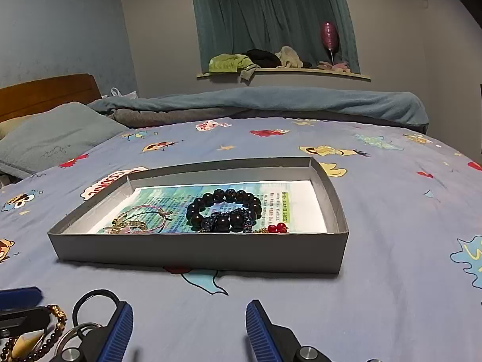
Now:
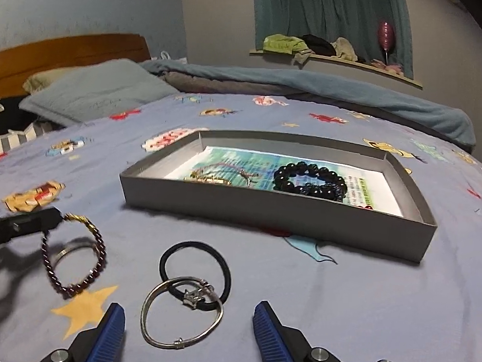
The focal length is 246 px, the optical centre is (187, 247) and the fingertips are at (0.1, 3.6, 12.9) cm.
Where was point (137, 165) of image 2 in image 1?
[64, 221]
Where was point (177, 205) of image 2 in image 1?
[94, 256]
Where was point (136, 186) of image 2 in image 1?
[62, 243]
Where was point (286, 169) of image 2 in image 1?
[201, 200]
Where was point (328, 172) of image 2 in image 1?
[244, 194]
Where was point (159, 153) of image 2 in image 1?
[87, 204]
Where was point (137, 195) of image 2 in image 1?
[64, 250]
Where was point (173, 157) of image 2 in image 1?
[101, 206]
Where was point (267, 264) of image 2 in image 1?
[160, 304]
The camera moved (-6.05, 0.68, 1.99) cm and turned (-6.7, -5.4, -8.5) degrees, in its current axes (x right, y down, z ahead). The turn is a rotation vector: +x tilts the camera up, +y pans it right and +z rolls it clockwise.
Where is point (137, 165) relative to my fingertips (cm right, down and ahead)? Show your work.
Match in image 1: (64, 221)
Lens distortion: too large to triangulate
Depth by eye ≈ 26.1 cm
Right of the camera ≈ -5.6 cm
Down from the camera ≈ -9.2 cm
Offset = (right, down, depth) − fingertips = (-5.6, -9.2, 26.1) − (0.1, 3.6, 12.9) = (-5.7, -12.8, 13.2) cm
Would closing now pinch that exact spot? no
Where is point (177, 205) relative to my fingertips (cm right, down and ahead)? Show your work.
Match in image 1: (94, 256)
Lens distortion: too large to triangulate
Depth by eye ≈ 21.8 cm
Right of the camera = (x − centre x) × depth ÷ focal length = (177 − 187) × 21.8 ÷ 246 = -0.9 cm
Down from the camera = (y − centre y) × depth ÷ focal length = (205 − 247) × 21.8 ÷ 246 = -3.7 cm
Offset = (right, down, depth) − fingertips = (-0.9, -3.7, 21.8) − (0.1, 3.6, 12.9) = (-1.0, -7.3, 8.9) cm
Would closing now pinch that exact spot? no
